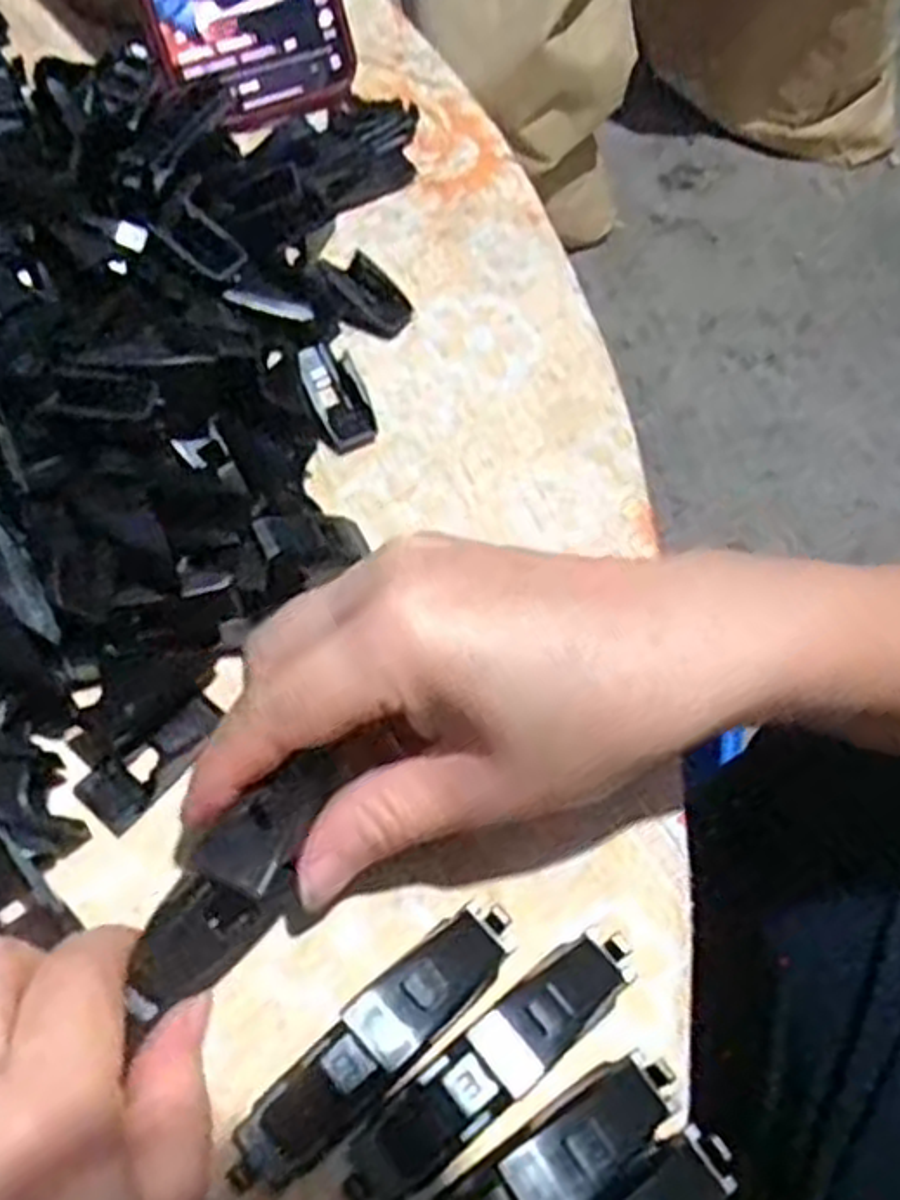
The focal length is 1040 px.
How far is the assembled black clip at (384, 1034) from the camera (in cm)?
24.3
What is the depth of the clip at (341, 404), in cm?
33.9
